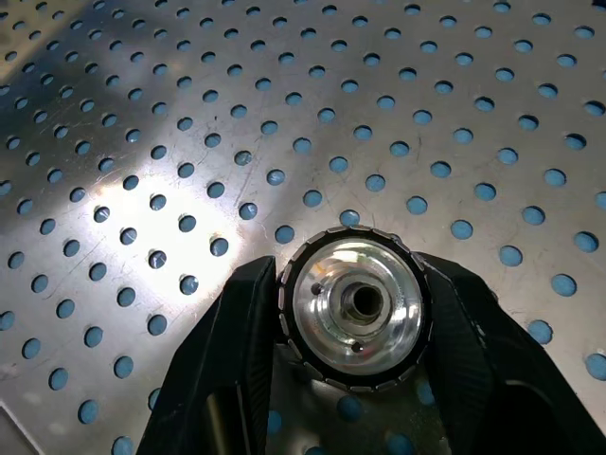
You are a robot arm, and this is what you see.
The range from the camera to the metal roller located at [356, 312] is 0.09 m.
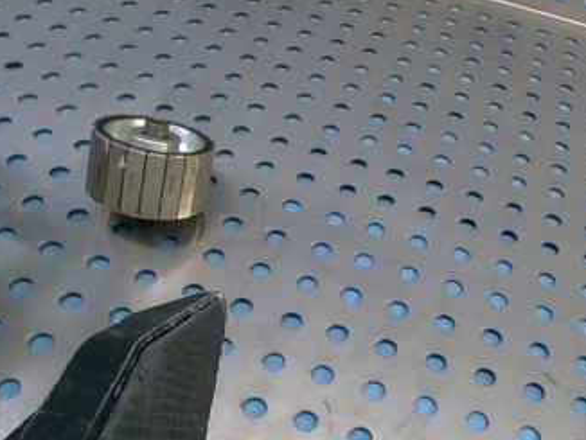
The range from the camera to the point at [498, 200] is 0.25 m.
